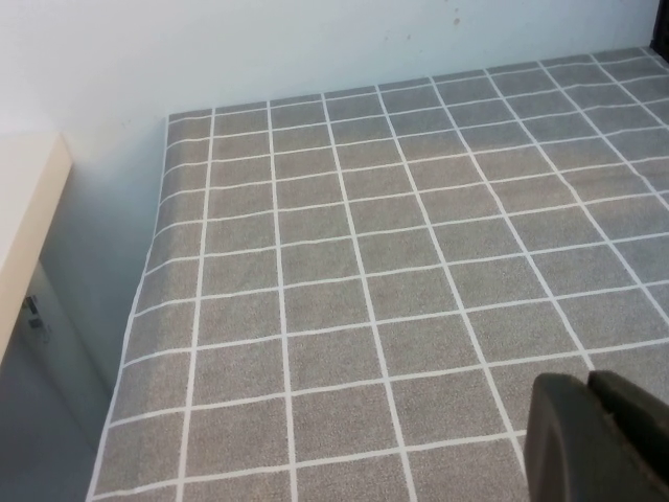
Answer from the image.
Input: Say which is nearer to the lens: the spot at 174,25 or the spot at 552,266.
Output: the spot at 552,266
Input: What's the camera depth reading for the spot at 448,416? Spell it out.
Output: thirty centimetres
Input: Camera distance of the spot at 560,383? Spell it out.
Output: ten centimetres
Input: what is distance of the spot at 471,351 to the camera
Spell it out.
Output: thirty-three centimetres
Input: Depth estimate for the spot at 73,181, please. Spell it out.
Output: sixty centimetres
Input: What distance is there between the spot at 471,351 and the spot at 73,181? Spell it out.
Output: forty-three centimetres
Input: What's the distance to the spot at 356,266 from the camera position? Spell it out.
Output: thirty-nine centimetres
